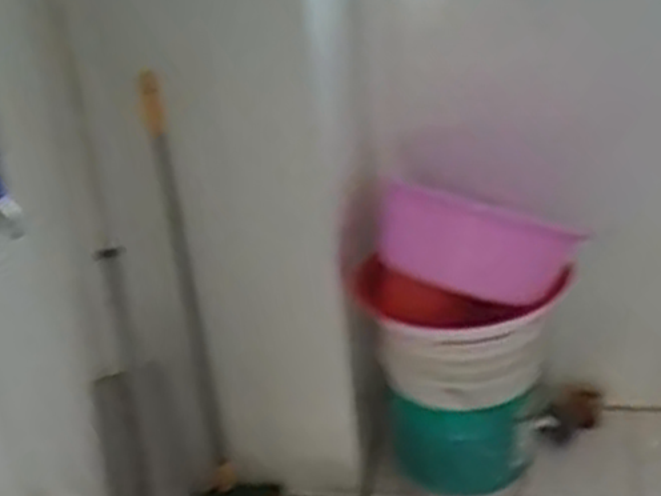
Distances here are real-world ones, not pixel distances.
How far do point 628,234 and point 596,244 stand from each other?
0.222ft

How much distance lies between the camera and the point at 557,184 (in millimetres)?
2130

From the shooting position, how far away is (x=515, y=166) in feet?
6.981

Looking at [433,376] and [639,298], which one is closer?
[433,376]

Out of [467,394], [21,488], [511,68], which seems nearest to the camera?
[21,488]

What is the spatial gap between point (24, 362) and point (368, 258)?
27.79 inches

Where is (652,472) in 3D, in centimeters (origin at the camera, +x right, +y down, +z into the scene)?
(64.7, 45.1, 210.9)

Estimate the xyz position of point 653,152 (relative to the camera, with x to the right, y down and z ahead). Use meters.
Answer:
(0.630, -0.186, 2.053)

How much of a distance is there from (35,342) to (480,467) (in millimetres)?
990

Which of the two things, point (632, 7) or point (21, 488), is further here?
point (632, 7)

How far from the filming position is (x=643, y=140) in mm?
2053

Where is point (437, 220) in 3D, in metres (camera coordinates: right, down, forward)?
(0.185, -0.047, 1.828)

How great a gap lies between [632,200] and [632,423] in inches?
18.95

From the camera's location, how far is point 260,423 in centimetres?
198.2

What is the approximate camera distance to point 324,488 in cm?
204.3

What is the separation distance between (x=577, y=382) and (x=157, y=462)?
901 mm

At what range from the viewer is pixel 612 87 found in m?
2.008

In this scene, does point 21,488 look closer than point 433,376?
Yes

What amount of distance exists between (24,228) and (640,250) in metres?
1.322

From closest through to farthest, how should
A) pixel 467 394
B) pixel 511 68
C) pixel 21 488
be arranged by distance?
1. pixel 21 488
2. pixel 467 394
3. pixel 511 68

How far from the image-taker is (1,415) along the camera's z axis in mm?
1385

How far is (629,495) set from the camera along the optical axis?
2.079 metres

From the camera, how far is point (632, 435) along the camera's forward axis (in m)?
2.216
